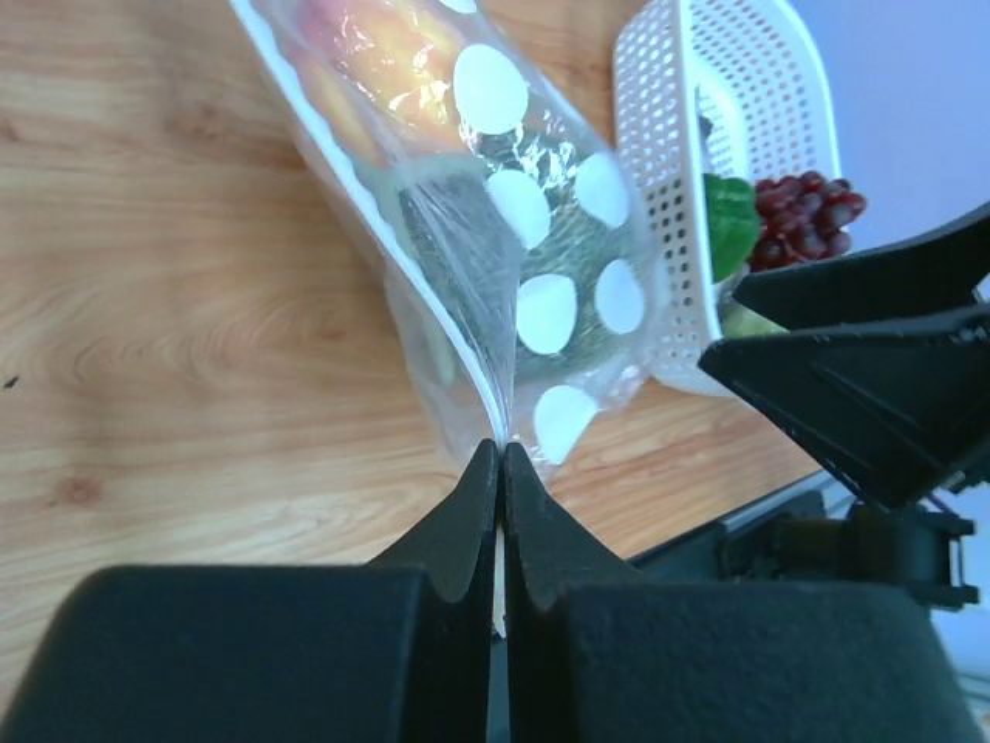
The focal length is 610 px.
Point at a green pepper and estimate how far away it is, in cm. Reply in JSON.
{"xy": [730, 197], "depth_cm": 39.2}
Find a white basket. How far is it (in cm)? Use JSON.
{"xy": [744, 53], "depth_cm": 54.8}
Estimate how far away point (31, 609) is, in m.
0.22
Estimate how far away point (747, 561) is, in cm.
50.7
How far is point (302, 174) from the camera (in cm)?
30.5
